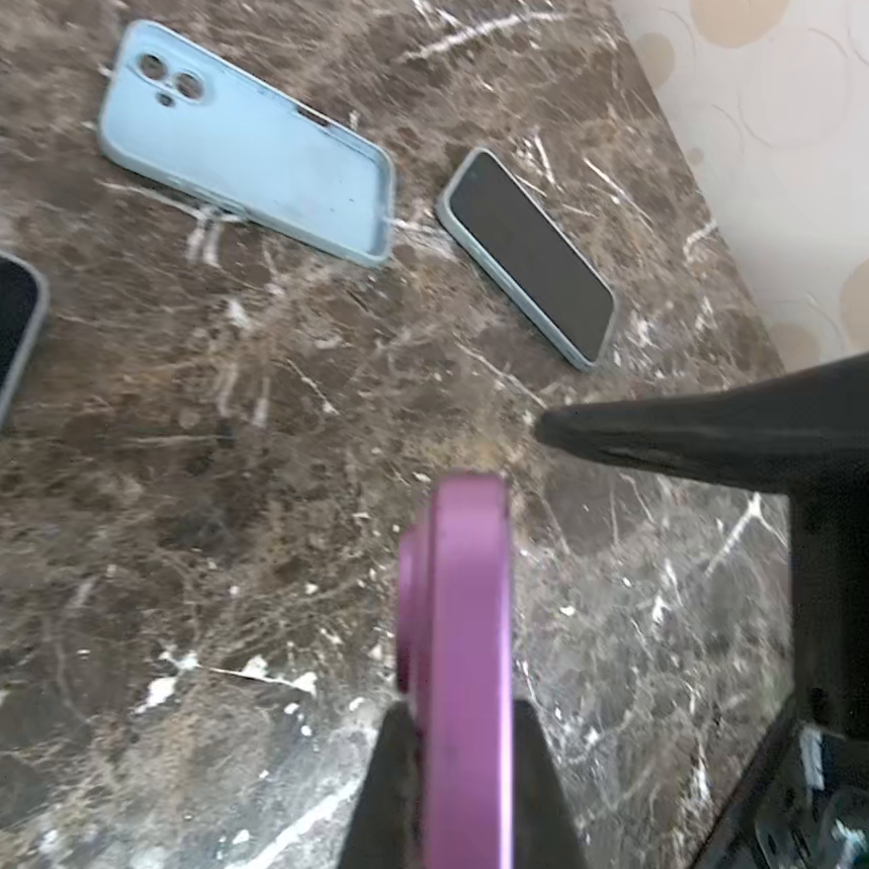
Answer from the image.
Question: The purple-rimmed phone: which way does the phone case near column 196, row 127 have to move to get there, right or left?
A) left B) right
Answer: B) right

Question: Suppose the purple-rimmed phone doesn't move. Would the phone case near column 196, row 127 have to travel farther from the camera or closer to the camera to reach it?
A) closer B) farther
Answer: A) closer

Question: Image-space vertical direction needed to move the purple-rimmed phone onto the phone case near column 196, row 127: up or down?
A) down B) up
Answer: B) up

